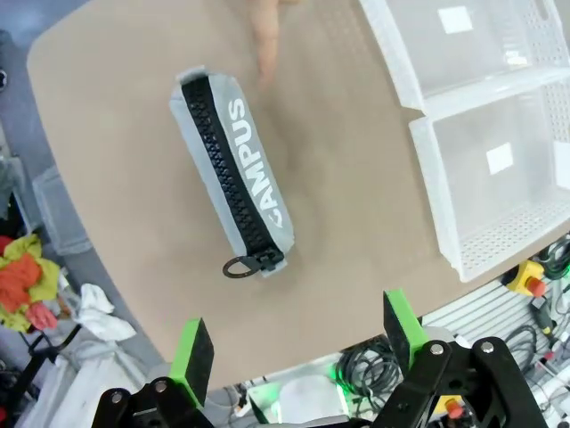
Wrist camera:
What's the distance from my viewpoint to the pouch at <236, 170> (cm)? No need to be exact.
28cm

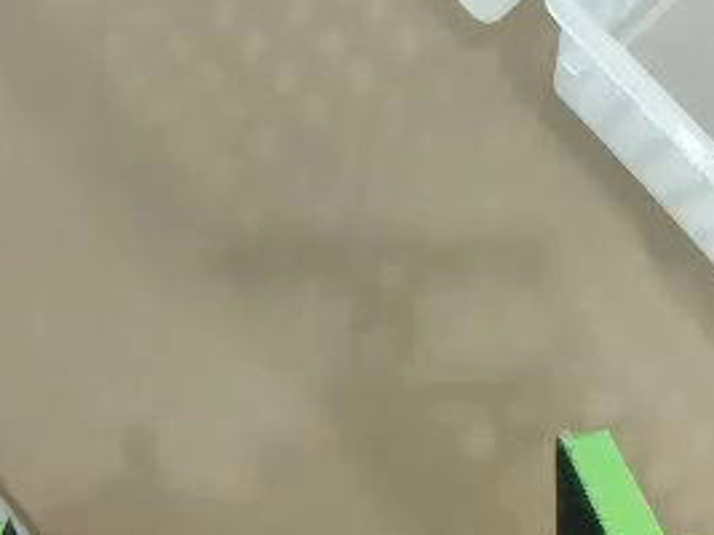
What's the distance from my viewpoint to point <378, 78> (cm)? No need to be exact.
25cm

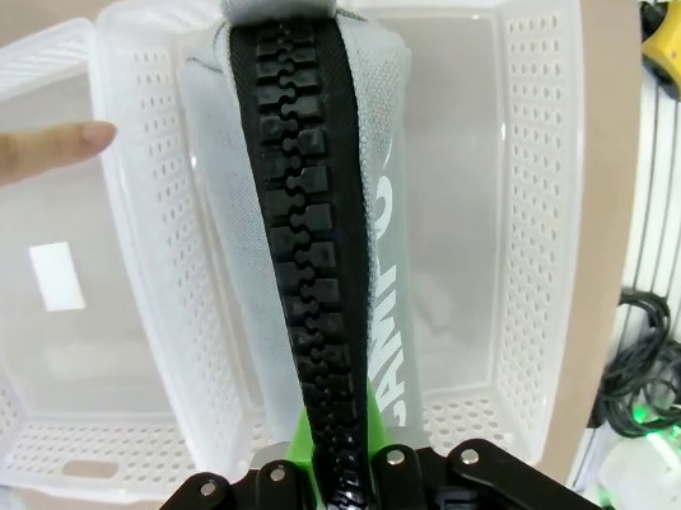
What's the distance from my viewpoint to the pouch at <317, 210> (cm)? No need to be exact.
9cm

